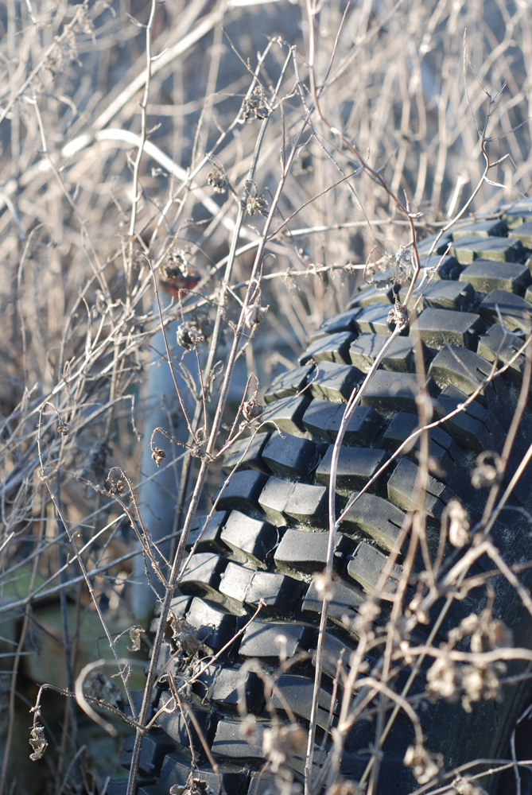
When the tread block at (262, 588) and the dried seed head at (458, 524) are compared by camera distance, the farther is the tread block.
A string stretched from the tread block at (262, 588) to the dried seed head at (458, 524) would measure 7 inches.
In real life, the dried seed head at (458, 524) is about 1 inch long.
